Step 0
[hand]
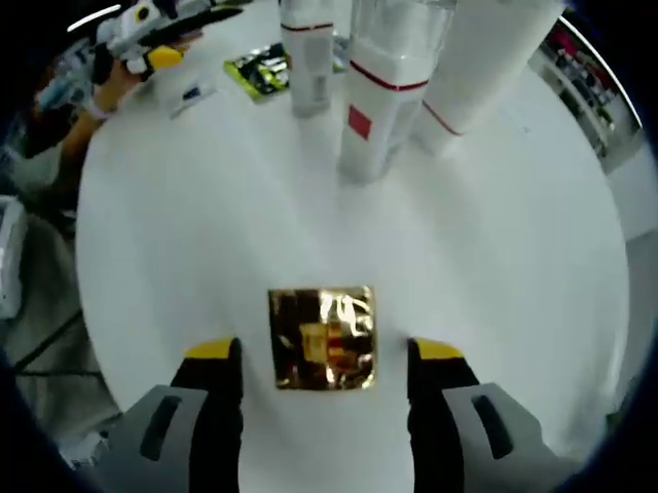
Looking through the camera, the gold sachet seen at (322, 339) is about twelve centimetres away.
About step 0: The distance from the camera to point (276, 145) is fifteen centimetres.
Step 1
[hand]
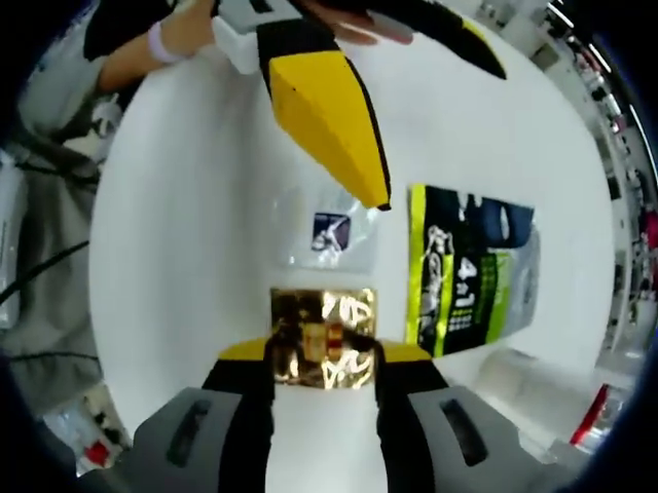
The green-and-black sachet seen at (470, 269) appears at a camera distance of thirteen centimetres.
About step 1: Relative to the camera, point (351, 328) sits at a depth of thirteen centimetres.
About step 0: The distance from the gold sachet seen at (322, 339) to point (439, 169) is fifteen centimetres.
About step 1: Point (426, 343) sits thirteen centimetres from the camera.
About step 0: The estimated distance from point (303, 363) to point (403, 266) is nine centimetres.
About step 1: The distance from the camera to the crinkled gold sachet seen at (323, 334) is twelve centimetres.
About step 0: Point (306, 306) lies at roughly thirteen centimetres from the camera.
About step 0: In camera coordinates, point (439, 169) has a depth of fifteen centimetres.
